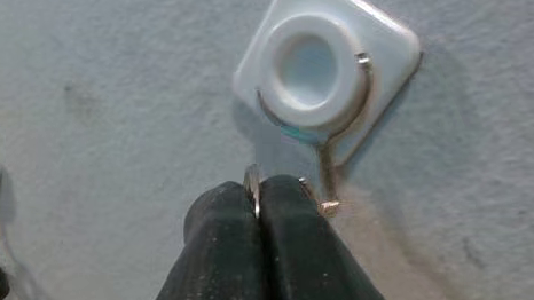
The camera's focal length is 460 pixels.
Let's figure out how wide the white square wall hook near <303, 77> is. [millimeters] The physical width of the white square wall hook near <303, 77> comes out to 42 millimeters.
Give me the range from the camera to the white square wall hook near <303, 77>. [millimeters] Looking through the camera, the white square wall hook near <303, 77> is about 122 millimeters away.
